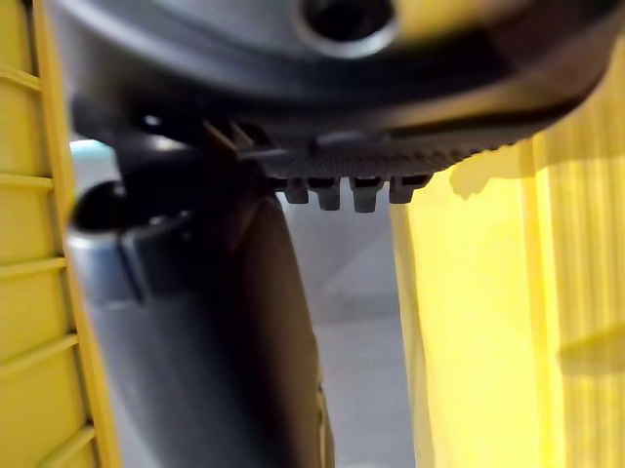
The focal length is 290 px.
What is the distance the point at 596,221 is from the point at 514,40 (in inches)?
3.65

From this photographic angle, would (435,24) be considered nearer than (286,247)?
Yes

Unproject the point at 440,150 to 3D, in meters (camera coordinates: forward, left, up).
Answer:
(0.064, -0.026, 0.019)

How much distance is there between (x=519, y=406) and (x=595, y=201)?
0.350ft

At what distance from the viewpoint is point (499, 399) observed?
16.8cm

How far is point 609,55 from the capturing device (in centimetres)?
6.4

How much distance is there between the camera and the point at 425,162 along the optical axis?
69mm

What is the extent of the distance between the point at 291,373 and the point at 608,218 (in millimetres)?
126

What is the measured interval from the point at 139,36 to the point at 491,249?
164 mm

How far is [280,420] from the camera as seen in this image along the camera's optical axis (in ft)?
0.209

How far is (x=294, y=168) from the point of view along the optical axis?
0.062 m

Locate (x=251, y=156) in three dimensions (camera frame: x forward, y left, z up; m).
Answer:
(0.056, 0.013, 0.016)

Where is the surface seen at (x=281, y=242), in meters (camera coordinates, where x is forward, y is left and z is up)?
(0.067, 0.009, -0.001)

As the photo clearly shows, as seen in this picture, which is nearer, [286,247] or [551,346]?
[286,247]

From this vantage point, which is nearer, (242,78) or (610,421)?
(242,78)

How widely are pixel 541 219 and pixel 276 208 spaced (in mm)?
109

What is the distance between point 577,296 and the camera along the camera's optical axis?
0.378 feet

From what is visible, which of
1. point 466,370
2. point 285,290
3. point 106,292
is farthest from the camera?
point 466,370

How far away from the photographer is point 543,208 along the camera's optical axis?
11.4cm

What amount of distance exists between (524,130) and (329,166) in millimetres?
46

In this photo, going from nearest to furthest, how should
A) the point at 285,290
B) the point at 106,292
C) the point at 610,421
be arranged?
the point at 106,292 → the point at 285,290 → the point at 610,421

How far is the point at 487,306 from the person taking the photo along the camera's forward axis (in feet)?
0.546

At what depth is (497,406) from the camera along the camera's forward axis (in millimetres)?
170
